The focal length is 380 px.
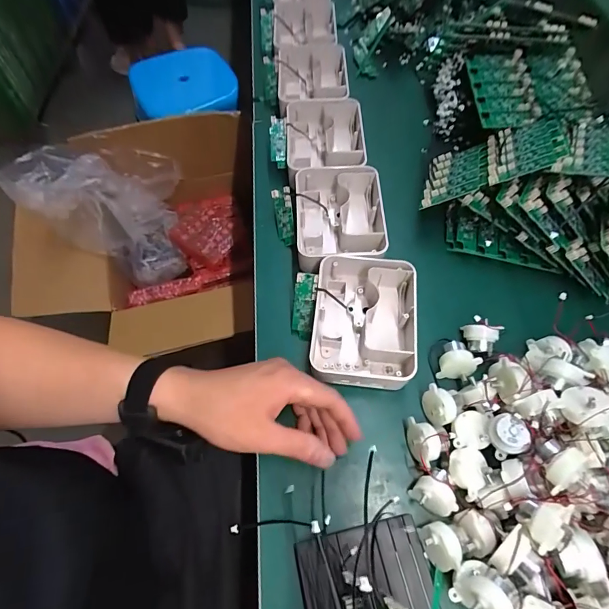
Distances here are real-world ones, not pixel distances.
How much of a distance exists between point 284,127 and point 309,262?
8.31 inches

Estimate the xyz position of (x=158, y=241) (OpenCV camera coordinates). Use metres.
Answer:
(-0.395, -0.170, 1.025)

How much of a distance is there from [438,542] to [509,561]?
1.91 inches

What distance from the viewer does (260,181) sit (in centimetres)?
48.6

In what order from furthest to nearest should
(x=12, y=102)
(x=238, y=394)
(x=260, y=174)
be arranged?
1. (x=12, y=102)
2. (x=260, y=174)
3. (x=238, y=394)

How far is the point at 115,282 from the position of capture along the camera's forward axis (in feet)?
3.420

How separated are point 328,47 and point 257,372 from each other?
1.667 feet

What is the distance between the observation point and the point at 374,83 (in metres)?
0.592

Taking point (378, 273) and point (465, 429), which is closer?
point (465, 429)

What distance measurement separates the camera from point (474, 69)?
0.479 metres

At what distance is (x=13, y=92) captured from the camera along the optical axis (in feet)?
4.324

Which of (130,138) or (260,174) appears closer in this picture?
(260,174)

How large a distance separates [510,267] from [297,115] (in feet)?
1.083

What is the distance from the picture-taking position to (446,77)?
1.703 feet

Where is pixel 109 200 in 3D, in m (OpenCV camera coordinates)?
(-0.452, -0.242, 0.880)

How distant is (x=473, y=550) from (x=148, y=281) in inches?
37.65

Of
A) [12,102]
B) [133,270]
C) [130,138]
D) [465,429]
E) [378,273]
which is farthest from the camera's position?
[12,102]

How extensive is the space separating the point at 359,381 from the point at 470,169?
0.283 m

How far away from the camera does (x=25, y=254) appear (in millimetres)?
989

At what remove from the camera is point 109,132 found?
81.1 centimetres

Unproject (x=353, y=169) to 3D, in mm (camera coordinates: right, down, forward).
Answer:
(57, -158, 445)

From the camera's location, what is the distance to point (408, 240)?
0.449 meters

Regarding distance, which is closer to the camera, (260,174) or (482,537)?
(482,537)
